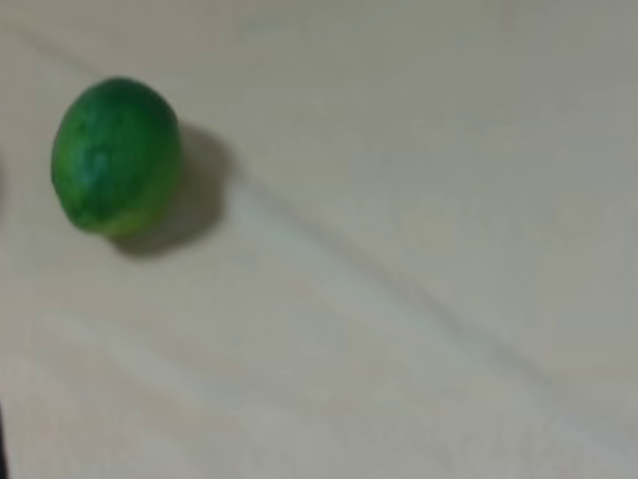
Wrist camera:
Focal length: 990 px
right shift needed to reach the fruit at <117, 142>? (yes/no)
No
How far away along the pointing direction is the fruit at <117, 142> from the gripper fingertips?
Approx. 34.9 centimetres
